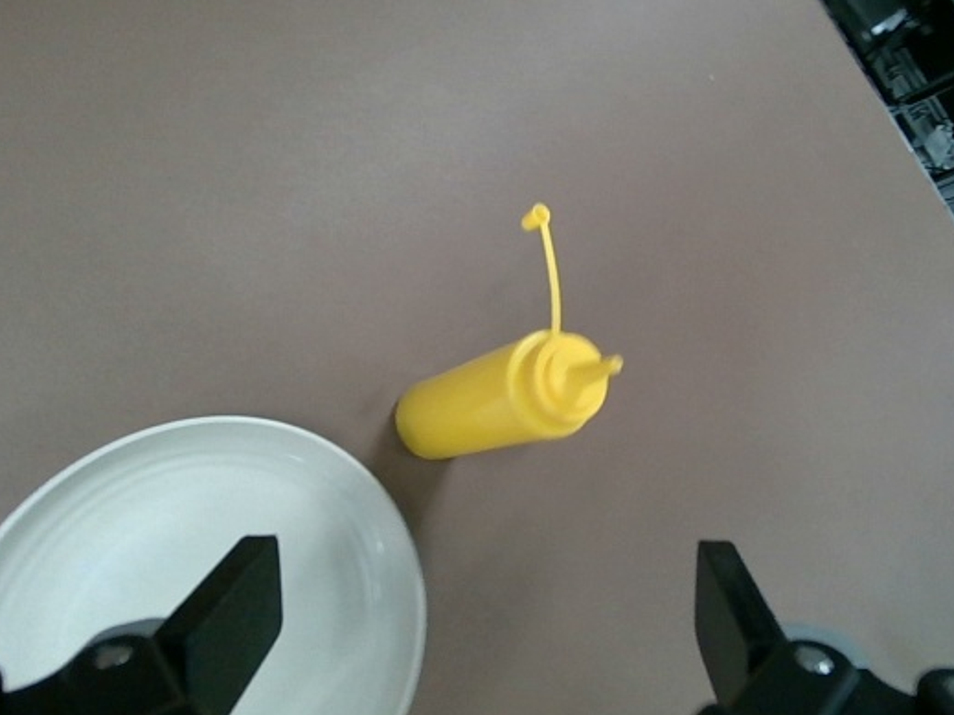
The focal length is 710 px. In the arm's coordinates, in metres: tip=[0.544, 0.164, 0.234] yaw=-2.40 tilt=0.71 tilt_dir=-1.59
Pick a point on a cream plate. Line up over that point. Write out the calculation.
Cream plate: at (111, 543)
Going straight down, the gripper lands at: (279, 572)
Offset right in the picture ≈ -0.076 m
Offset up in the picture ≈ 0.013 m
Picture right, in the arm's axes = (cos(yaw), sin(yaw)) = (cos(-2.40), sin(-2.40)) = (-0.737, -0.675)
Picture up, in the arm's axes = (-sin(yaw), cos(yaw)) = (0.675, -0.737)
Move = offset right × picture right + offset up × picture up = -0.076 × (-0.737, -0.675) + 0.013 × (0.675, -0.737) = (0.065, 0.042) m
Target = tip + move = (0.544, 0.164) + (0.065, 0.042) = (0.609, 0.206) m
Distance to move = √(0.065² + 0.042²) = 0.077 m
Lined up already (within 0.02 m)? 0.077 ≥ 0.02, so no
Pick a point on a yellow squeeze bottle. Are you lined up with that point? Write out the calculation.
Yellow squeeze bottle: at (532, 390)
Going straight down, the gripper lands at: (279, 572)
Offset right in the picture ≈ 0.068 m
Offset up in the picture ≈ 0.070 m
Picture right, in the arm's axes = (cos(yaw), sin(yaw)) = (cos(-2.40), sin(-2.40)) = (-0.737, -0.675)
Picture up, in the arm's axes = (-sin(yaw), cos(yaw)) = (0.675, -0.737)
Move = offset right × picture right + offset up × picture up = 0.068 × (-0.737, -0.675) + 0.070 × (0.675, -0.737) = (-0.003, -0.097) m
Target = tip + move = (0.544, 0.164) + (-0.003, -0.097) = (0.541, 0.067) m
Distance to move = √((-0.003)² + (-0.097)²) = 0.097 m
Lined up (within 0.02 m)? 0.097 ≥ 0.02, so no
